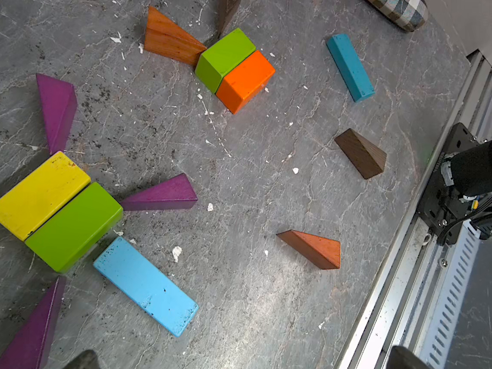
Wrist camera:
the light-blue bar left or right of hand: Left
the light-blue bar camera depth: 9.0 inches
